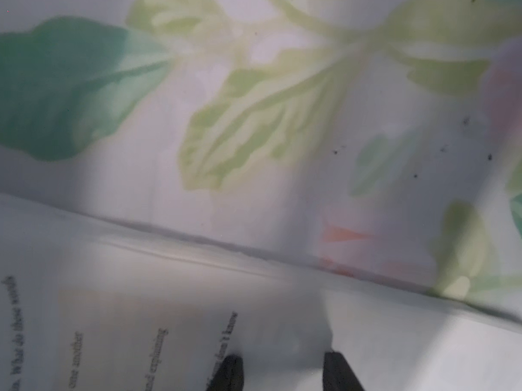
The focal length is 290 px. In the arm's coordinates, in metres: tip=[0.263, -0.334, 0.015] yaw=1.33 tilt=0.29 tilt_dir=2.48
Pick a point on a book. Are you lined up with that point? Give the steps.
Book: pixel (58, 322)
Where the gripper would land: (287, 345)
Error right in the image: about -0.067 m
Error up in the image: about 0.016 m
Image right, in the arm's axes = (cos(yaw), sin(yaw)) = (cos(1.33), sin(1.33)) = (0.238, 0.971)
Image up, in the arm's axes = (-sin(yaw), cos(yaw)) = (-0.971, 0.238)
Move = error right * image right + error up * image up = -0.067 * (0.238, 0.971) + 0.016 * (-0.971, 0.238) = (-0.031, -0.061) m
Goal = tip + move = (0.263, -0.334) + (-0.031, -0.061) = (0.232, -0.395) m
Length of the move = sqrt((-0.031)^2 + (-0.061)^2) = 0.068 m
Lined up (within 0.02 m)? 0.068 >= 0.02, so no
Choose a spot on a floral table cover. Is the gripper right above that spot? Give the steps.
Floral table cover: pixel (405, 102)
Where the gripper would land: (287, 345)
Error right in the image: about 0.036 m
Error up in the image: about 0.073 m
Image right, in the arm's axes = (cos(yaw), sin(yaw)) = (cos(1.33), sin(1.33)) = (0.238, 0.971)
Image up, in the arm's axes = (-sin(yaw), cos(yaw)) = (-0.971, 0.238)
Move = error right * image right + error up * image up = 0.036 * (0.238, 0.971) + 0.073 * (-0.971, 0.238) = (-0.062, 0.052) m
Goal = tip + move = (0.263, -0.334) + (-0.062, 0.052) = (0.201, -0.282) m
Length of the move = sqrt((-0.062)^2 + 0.052^2) = 0.081 m
Lined up (within 0.02 m)? 0.081 >= 0.02, so no
